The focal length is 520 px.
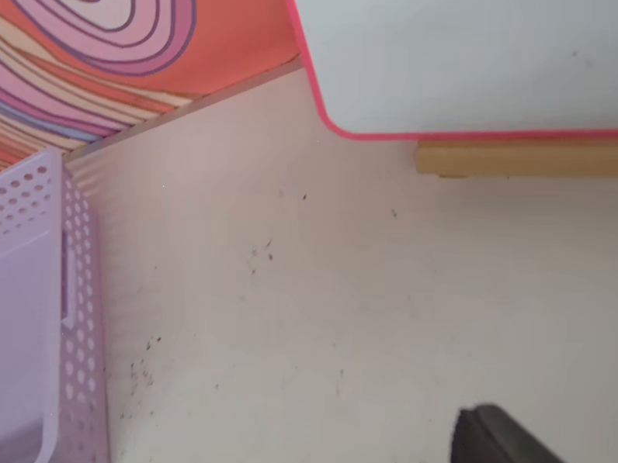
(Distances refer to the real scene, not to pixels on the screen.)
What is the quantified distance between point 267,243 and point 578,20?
251 millimetres

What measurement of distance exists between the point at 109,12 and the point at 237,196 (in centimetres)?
21.5

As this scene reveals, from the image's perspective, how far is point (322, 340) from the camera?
379 millimetres

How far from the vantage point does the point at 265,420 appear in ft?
1.186

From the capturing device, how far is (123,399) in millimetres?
391

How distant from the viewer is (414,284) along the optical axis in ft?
1.256

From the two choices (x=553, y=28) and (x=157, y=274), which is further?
(x=157, y=274)

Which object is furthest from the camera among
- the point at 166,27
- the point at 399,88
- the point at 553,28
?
the point at 166,27

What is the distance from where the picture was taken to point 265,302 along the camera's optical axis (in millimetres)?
403

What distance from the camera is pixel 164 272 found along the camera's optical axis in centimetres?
43.9

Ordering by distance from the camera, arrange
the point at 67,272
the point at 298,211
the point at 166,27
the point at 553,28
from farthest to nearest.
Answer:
the point at 166,27 > the point at 298,211 > the point at 67,272 > the point at 553,28

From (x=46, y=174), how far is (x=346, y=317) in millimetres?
287

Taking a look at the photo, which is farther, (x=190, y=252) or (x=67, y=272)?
(x=190, y=252)

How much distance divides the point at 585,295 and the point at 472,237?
0.069 m

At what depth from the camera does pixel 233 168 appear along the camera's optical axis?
477 mm

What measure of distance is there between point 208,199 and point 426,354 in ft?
0.710

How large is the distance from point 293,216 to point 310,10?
170mm

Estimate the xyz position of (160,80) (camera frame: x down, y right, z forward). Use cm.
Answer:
(-15.3, -16.3, 53.4)

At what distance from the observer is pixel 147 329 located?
1.361 feet

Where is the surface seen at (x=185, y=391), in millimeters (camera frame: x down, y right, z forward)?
(104, -91, 384)

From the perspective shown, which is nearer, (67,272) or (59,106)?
(67,272)

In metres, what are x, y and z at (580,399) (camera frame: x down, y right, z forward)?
(0.080, 0.141, 0.329)

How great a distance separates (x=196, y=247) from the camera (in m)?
0.444
